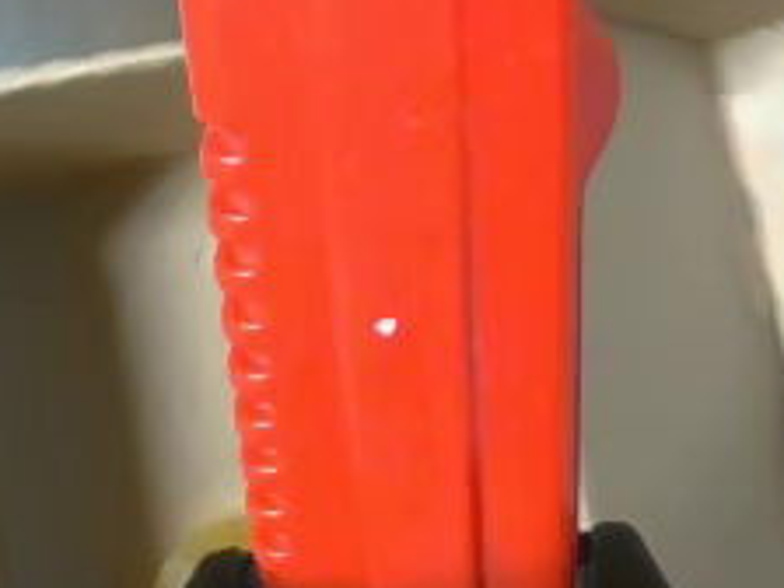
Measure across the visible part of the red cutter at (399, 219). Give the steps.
Actual size ≈ 2.3 cm
Endpoints: (214, 227), (575, 213)
Size in pixels = √((575 - 214)² + (227 - 213)²) = 361 px
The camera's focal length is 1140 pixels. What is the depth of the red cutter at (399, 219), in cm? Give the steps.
Depth = focal length · actual size / size in pixels = 1140 · 2.3 / 361 = 7.3 cm
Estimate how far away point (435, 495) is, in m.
0.077
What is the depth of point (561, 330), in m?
0.073
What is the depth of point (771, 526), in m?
0.332
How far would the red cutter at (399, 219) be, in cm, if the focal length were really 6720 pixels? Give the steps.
Depth = focal length · actual size / size in pixels = 6720 · 2.3 / 361 = 42.8 cm
